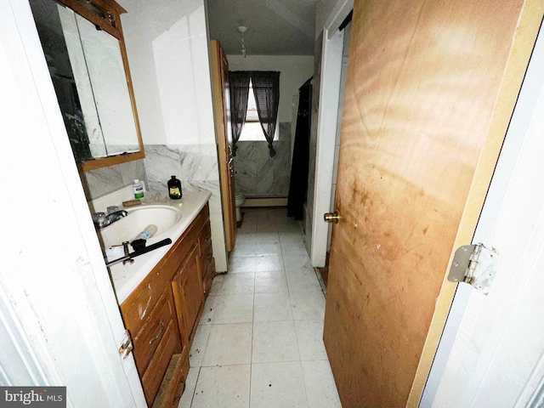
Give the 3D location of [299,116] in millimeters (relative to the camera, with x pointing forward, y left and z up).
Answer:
(2912, -383, 1209)

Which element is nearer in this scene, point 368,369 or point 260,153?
point 368,369

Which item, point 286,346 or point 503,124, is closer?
point 503,124

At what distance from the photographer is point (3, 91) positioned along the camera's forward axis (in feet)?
0.87

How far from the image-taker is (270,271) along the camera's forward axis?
6.86 ft

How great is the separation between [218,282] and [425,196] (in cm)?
184

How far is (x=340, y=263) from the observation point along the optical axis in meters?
1.01

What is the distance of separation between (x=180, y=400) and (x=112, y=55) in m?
2.02

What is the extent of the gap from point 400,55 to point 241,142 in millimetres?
3120

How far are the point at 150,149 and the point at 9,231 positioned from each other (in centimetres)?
155

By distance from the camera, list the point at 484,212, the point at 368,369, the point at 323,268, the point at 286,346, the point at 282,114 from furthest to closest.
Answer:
1. the point at 282,114
2. the point at 323,268
3. the point at 286,346
4. the point at 368,369
5. the point at 484,212

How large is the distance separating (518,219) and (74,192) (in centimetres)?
75

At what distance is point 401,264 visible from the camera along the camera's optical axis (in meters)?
0.57

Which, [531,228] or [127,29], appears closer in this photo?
[531,228]

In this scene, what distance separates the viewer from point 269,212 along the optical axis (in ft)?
11.6

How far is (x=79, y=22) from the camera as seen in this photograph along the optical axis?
1.07 m

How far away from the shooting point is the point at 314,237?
6.79 feet

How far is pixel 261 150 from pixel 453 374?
3.37 m

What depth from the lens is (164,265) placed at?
3.01 feet

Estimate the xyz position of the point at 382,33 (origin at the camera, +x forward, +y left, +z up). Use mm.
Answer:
(625, -328, 508)

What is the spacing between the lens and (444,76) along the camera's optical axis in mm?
428

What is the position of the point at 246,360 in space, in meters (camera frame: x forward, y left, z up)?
(1.29, 0.16, -0.97)

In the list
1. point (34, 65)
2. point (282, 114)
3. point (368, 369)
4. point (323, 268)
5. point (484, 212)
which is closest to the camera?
point (34, 65)
